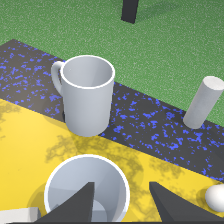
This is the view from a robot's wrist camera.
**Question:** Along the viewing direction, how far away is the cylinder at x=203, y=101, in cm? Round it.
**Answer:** I'd say 31 cm.

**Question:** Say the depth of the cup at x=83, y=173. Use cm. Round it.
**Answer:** Roughly 22 cm.

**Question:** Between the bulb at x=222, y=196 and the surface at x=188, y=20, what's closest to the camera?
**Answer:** The bulb at x=222, y=196, by the look of it.

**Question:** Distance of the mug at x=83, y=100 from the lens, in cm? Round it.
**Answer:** 27 cm, roughly.

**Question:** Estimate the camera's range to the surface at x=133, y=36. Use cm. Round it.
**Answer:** Approximately 224 cm.

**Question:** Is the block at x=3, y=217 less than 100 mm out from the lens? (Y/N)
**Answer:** N

